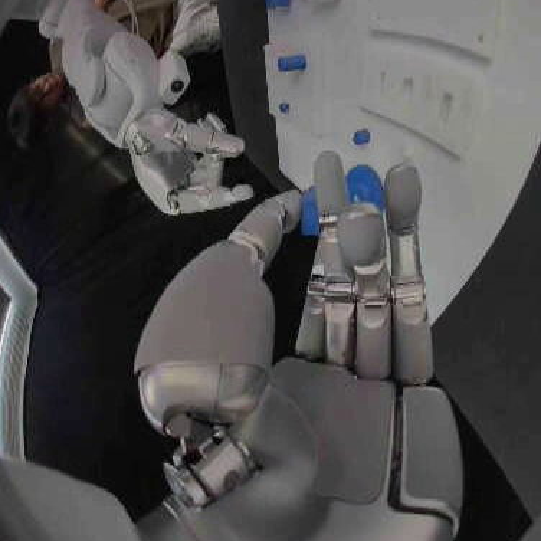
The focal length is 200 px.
Input: What is the true 3D distance from pixel (442, 236) to pixel (298, 133)? Use millimeters.
Output: 248 millimetres
Input: Could you estimate how far pixel (298, 29) is from the camera? Use millimeters.
Output: 179 millimetres
Input: At what distance from the camera does pixel (298, 133) appear? Use millimeters.
Output: 291 millimetres
Input: Which is the closer of the two, pixel (397, 58) or pixel (255, 128)?
Output: Pixel (397, 58)
Input: Which is further into the scene, pixel (366, 125) or pixel (422, 147)?
Output: Pixel (366, 125)
Input: Work out how far pixel (255, 128) is from pixel (397, 58). Use millimeters.
Output: 421 millimetres
Input: Compute the depth of pixel (442, 236) in camera coordinates. Use millimeters.
Output: 141 millimetres
Input: Checking: how far is pixel (366, 125) from pixel (298, 29)? Use millimeters.
Output: 147 millimetres
